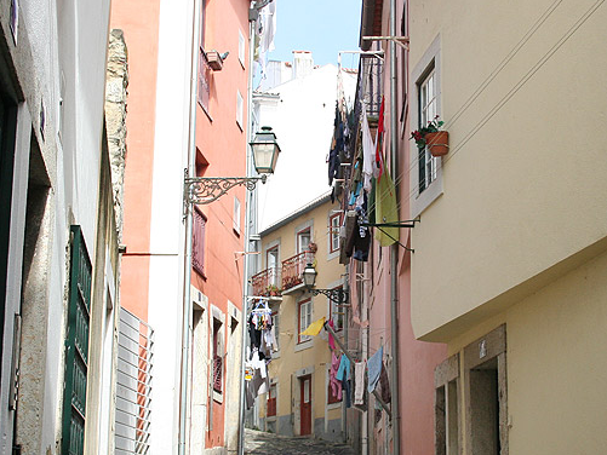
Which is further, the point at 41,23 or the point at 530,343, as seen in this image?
the point at 530,343

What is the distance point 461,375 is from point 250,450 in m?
14.6

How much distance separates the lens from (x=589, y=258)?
7.27 m

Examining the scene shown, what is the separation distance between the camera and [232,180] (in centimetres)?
1653

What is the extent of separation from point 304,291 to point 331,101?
681 centimetres

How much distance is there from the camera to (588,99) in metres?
6.94

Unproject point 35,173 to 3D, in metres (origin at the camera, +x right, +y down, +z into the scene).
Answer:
(-1.23, -0.25, 5.04)

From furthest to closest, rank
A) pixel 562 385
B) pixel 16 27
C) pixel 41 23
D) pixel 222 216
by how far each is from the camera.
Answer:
pixel 222 216 → pixel 562 385 → pixel 41 23 → pixel 16 27

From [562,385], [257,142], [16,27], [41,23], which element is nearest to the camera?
[16,27]

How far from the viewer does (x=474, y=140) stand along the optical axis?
9379mm

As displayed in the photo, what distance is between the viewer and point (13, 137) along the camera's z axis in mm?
4279

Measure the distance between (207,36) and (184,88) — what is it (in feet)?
9.09

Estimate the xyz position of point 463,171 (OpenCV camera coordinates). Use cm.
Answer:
(144, -51, 968)

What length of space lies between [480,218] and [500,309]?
882 millimetres

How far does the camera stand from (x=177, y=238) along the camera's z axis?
53.4 ft

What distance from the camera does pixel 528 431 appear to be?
8.64 metres

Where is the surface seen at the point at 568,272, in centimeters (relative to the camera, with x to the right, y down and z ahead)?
(193, 33, 776)

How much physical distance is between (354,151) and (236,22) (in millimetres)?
3464

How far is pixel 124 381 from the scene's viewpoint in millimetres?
13644

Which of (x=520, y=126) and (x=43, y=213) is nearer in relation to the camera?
(x=43, y=213)

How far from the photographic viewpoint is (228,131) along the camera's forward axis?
2049 centimetres

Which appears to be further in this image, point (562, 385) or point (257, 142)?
point (257, 142)

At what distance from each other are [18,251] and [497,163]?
202 inches
